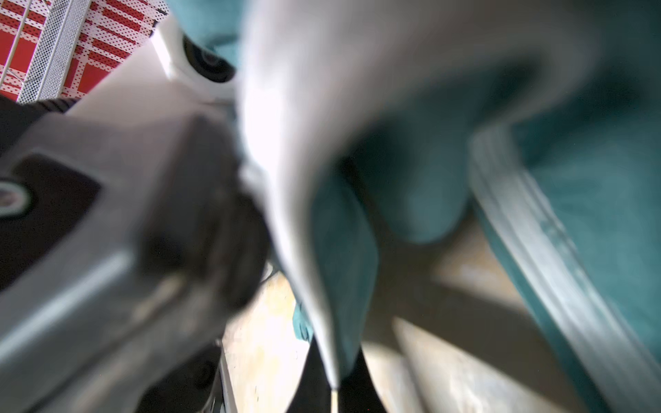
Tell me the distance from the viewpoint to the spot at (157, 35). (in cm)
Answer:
9.5 centimetres
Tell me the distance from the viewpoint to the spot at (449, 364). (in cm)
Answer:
7.6 centimetres
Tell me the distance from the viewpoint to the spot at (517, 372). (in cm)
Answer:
6.1 centimetres
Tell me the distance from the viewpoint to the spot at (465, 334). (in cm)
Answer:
7.3 centimetres
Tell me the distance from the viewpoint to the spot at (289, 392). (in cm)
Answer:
16.3 centimetres
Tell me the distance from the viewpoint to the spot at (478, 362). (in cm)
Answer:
6.9 centimetres
